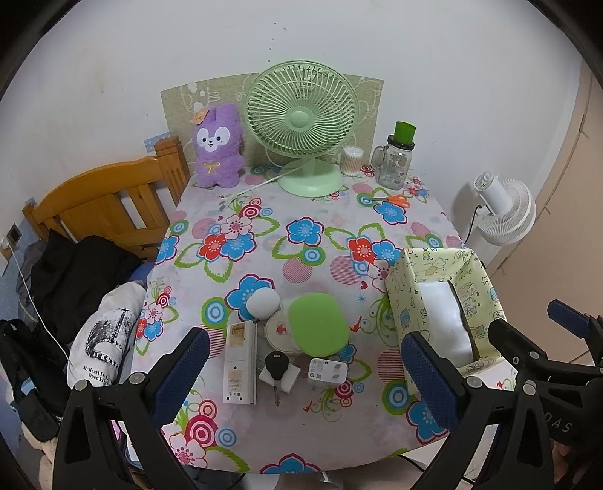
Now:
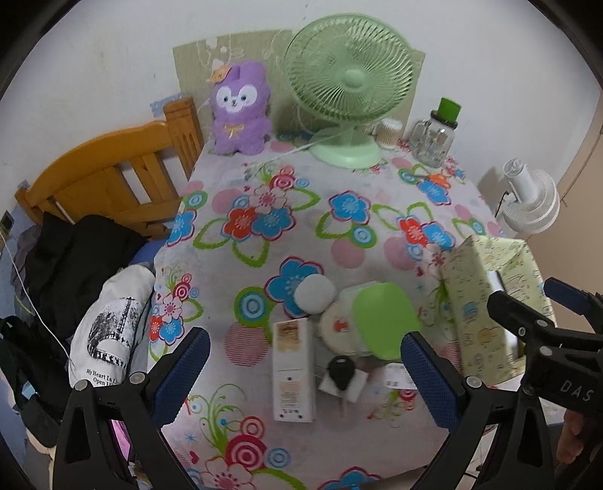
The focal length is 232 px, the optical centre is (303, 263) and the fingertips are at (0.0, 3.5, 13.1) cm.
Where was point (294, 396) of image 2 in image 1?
[238, 382]
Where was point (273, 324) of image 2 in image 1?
[228, 326]
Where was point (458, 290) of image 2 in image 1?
[396, 299]
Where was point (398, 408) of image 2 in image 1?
[334, 403]
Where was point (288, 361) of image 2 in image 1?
[235, 354]
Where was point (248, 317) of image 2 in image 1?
[211, 320]
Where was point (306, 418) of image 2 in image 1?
[245, 401]
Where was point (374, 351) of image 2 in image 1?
[304, 349]
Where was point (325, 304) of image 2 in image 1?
[271, 312]
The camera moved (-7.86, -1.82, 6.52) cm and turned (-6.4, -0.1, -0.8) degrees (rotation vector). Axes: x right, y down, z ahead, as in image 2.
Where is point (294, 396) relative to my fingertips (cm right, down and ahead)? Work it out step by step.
Same point in image 1: (238, 382)
Lens distortion: too large to triangulate
Depth ≈ 21.9 cm
Right of the camera ≈ -1.0 cm
Down from the camera ≈ 14.3 cm
From the fingertips = (right, down, depth) − fingertips = (-1.0, 14.3, 21.9) − (0.0, 3.5, 13.1) = (-1.0, 10.8, 8.8) cm
Between the fingers? no
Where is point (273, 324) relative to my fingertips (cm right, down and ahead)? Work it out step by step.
Same point in image 1: (228, 326)
Lens distortion: too large to triangulate
Depth ≈ 27.4 cm
Right of the camera ≈ -3.7 cm
Down from the camera ≈ 7.5 cm
From the fingertips = (right, down, depth) − fingertips = (-3.7, 7.5, 27.4) − (0.0, 3.5, 13.1) = (-3.7, 4.0, 14.3) cm
Between the fingers? no
